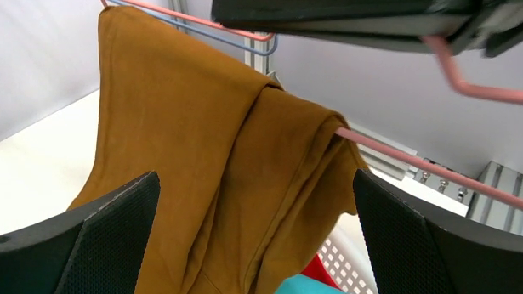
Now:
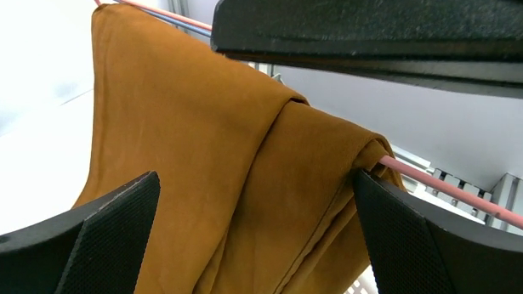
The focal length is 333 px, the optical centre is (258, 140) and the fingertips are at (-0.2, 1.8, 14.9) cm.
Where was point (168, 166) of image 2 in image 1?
[165, 147]
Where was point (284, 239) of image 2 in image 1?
[262, 206]
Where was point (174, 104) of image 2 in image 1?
[170, 93]
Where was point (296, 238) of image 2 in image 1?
[272, 204]
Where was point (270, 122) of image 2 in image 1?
[250, 104]
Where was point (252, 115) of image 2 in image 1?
[235, 99]
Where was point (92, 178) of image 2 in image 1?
[97, 164]
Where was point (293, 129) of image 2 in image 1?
[268, 109]
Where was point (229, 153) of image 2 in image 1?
[218, 134]
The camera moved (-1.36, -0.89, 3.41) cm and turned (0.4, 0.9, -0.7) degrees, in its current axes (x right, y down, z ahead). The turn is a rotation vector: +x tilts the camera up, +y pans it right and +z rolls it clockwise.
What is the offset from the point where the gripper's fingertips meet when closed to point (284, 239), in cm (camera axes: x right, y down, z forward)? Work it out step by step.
In image 1: (262, 206)
Lens distortion: small
With the camera's turn undone = (262, 206) rotated by (-0.4, -0.9, 0.7) degrees = (256, 208)
Shift in y = 208 - 239 = -31 px
Pixels from centre = 208 - 140 = 68 px
Depth = (focal length * move down - pixels from centre * move ahead) / shift = (333 * (-0.89) - 68 * 3.41) / (-31) = (-296.37 - 231.88) / (-31) = -528.25 / (-31) = 17.0 cm
Right of the camera = (x - centre x) * depth / focal length = (284 - 258) * 17.0 / 333 = 1.3 cm
Down from the camera = (y - centre y) * depth / focal length = (239 - 140) * 17.0 / 333 = 5.1 cm
From the fingertips = (right, down, depth) - fingertips = (1.3, 5.1, 17.0) - (-0.2, 1.8, 14.9) = (1.5, 3.3, 2.1) cm
Would the fingertips close on that exact spot? no
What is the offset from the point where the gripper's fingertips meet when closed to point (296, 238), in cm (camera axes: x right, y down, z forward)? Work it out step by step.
In image 1: (272, 204)
Lens distortion: small
With the camera's turn undone = (272, 204) rotated by (-0.4, -0.9, 0.7) degrees = (266, 207)
Shift in y = 207 - 238 = -31 px
Pixels from centre = 207 - 140 = 67 px
Depth = (focal length * move down - pixels from centre * move ahead) / shift = (333 * (-0.89) - 67 * 3.41) / (-31) = (-296.37 - 228.47) / (-31) = -524.84 / (-31) = 16.9 cm
Right of the camera = (x - centre x) * depth / focal length = (296 - 258) * 16.9 / 333 = 1.9 cm
Down from the camera = (y - centre y) * depth / focal length = (238 - 140) * 16.9 / 333 = 5.0 cm
From the fingertips = (right, down, depth) - fingertips = (1.9, 5.0, 16.9) - (-0.2, 1.8, 14.9) = (2.1, 3.2, 2.0) cm
Would the fingertips close on that exact spot? no
